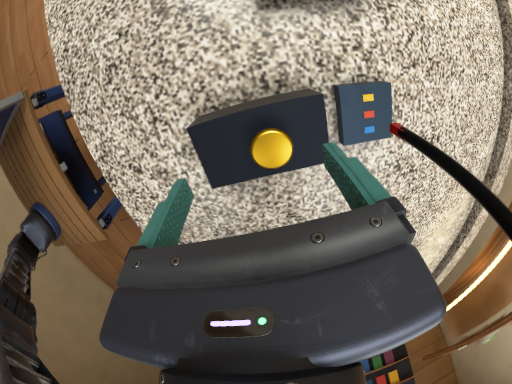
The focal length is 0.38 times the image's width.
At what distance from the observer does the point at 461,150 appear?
31.2cm

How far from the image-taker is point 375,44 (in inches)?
8.35

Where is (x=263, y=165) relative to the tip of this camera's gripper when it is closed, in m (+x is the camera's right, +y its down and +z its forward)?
(0.011, -0.016, 0.087)

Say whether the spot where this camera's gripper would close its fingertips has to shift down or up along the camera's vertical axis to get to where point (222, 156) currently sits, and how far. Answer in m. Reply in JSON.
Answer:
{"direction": "up", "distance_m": 0.032}

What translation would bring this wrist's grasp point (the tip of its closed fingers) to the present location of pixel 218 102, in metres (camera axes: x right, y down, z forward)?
(-0.056, -0.121, 0.125)

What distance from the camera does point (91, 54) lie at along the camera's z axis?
196 millimetres

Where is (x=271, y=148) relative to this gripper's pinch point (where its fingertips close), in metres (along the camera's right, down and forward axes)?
(0.020, -0.034, 0.074)

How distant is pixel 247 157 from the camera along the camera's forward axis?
10.37 inches

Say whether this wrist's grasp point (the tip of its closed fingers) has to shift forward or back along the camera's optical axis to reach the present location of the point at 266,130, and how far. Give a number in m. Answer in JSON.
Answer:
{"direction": "forward", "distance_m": 0.063}

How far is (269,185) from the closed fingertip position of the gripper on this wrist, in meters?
0.217

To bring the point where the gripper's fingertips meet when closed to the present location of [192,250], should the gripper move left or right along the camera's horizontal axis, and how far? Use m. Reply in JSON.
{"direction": "left", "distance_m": 0.022}

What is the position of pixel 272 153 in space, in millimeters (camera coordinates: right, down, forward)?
(20, -46, 230)

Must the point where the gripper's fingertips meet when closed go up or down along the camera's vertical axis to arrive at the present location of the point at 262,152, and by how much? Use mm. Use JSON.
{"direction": "up", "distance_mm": 30}

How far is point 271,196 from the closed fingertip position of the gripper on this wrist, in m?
0.234

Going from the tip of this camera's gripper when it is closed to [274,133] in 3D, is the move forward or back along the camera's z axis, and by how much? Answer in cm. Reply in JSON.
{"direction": "forward", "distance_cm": 6.3}

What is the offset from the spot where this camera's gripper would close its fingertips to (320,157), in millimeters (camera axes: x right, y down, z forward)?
(93, -32, 113)

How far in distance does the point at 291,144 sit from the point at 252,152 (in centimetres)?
4.7

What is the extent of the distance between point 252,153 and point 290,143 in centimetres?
4.6

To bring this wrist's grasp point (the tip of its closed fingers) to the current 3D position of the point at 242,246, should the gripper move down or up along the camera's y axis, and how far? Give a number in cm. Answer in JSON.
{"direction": "down", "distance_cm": 3.5}

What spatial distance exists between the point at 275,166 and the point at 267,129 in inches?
1.87
